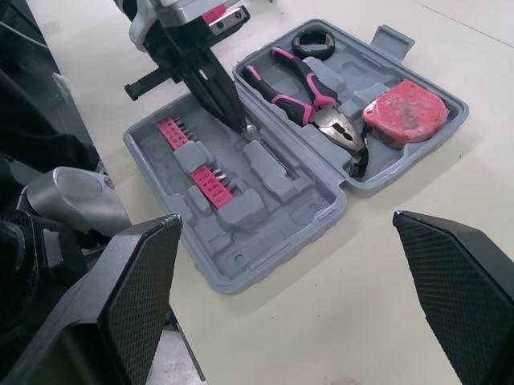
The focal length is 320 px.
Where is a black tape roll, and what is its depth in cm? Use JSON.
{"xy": [312, 41], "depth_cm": 34.6}
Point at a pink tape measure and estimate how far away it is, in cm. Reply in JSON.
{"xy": [410, 107], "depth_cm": 26.2}
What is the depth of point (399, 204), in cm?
24.8
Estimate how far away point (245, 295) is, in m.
0.23
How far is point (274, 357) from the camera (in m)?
0.21
